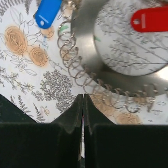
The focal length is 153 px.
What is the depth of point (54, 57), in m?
0.199
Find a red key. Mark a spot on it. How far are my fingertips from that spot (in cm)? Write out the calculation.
Where the fingertips would meet: pixel (83, 97), depth ≈ 14.9 cm
Red key: pixel (161, 17), depth ≈ 13.3 cm
Ahead = object depth − fingertip depth = 13.3 − 14.9 = -1.6 cm
Right of the fingertips ≈ 6.9 cm
Down from the fingertips ≈ -7.2 cm
Total distance = √(ahead² + right² + down²) = √((-1.6)² + 6.9² + (-7.2)²) = 10.1 cm
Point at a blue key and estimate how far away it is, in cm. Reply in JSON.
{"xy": [48, 7], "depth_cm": 17.1}
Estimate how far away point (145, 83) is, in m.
0.168
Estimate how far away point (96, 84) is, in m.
0.192
